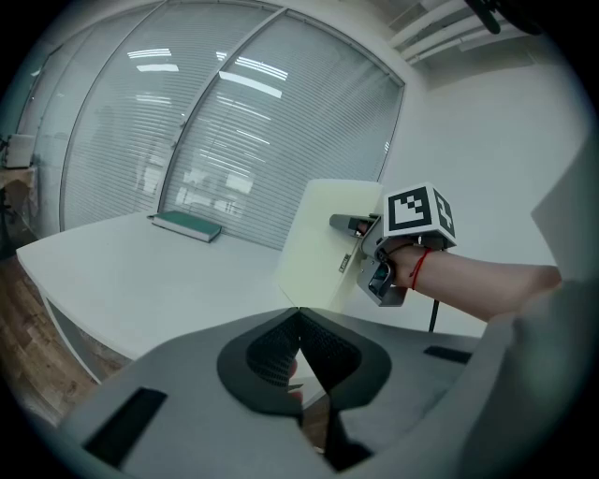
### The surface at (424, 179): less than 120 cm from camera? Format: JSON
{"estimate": true}

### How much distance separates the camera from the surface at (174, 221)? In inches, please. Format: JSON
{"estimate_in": 17.5}

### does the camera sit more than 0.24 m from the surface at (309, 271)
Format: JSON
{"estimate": true}

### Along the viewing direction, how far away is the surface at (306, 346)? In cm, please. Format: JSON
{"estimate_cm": 9.2}

